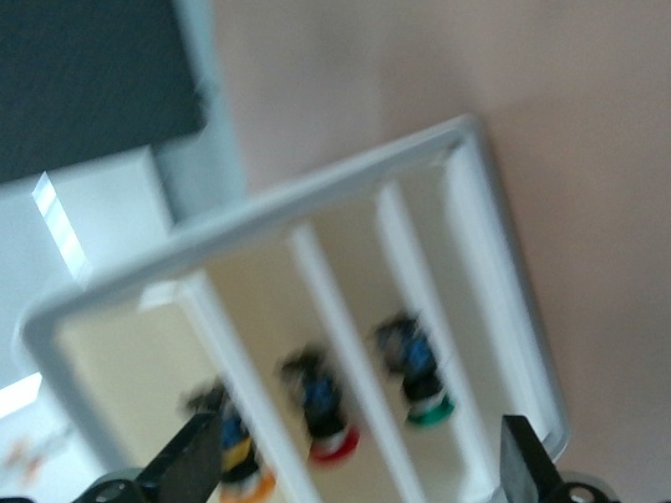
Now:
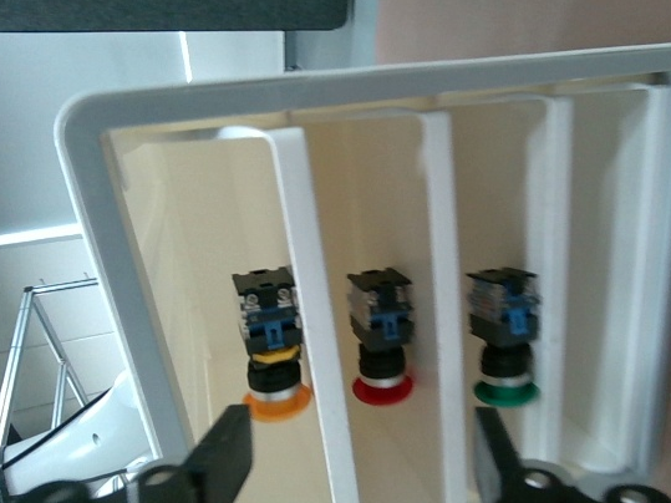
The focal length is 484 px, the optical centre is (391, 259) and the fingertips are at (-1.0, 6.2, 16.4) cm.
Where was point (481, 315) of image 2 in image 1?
[391, 358]
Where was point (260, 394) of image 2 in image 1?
[231, 490]
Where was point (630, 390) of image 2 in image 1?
[524, 369]
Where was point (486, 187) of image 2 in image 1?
[359, 259]
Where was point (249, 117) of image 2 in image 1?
[160, 274]
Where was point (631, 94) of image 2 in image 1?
[434, 168]
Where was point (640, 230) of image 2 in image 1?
[483, 252]
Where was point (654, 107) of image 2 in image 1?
[455, 170]
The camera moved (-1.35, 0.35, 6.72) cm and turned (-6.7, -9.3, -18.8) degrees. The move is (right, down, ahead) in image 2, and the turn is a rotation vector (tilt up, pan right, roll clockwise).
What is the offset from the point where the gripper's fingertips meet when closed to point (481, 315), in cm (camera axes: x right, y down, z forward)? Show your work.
Match in image 1: (391, 358)
Lens distortion: small
Corrected for the turn = (391, 358) rotated by (6.7, 9.3, 18.8) degrees = (446, 309)
Shift in x = 446 − 481 = -35 px
Pixels from centre = 446 − 391 = 55 px
Depth = (focal length × move right − pixels from centre × move ahead) ÷ shift = (484 × (-1.35) − 55 × 6.72) ÷ (-35) = (-653.4 − 369.6) ÷ (-35) = -1023 ÷ (-35) = 29.2 cm
Right of the camera = (x − centre x) × depth ÷ focal length = (481 − 391) × 29.2 ÷ 484 = 5.4 cm
Down from the camera = (y − centre y) × depth ÷ focal length = (315 − 259) × 29.2 ÷ 484 = 3.4 cm
From the fingertips = (right, down, depth) − fingertips = (5.4, 3.4, 29.2) − (-1.0, 6.2, 16.4) = (6.4, -2.8, 12.8) cm
Would closing now pinch that exact spot? no
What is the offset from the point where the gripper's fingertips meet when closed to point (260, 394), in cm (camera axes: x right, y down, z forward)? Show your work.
Match in image 1: (231, 490)
Lens distortion: small, but the shift is too small to rely on once the turn is undone
Estimated depth ≈ 24.1 cm
Right of the camera = (x − centre x) × depth ÷ focal length = (260 − 391) × 24.1 ÷ 484 = -6.5 cm
Down from the camera = (y − centre y) × depth ÷ focal length = (394 − 259) × 24.1 ÷ 484 = 6.7 cm
From the fingertips = (right, down, depth) − fingertips = (-6.5, 6.7, 24.1) − (-1.0, 6.2, 16.4) = (-5.5, 0.5, 7.7) cm
Would closing now pinch that exact spot? no
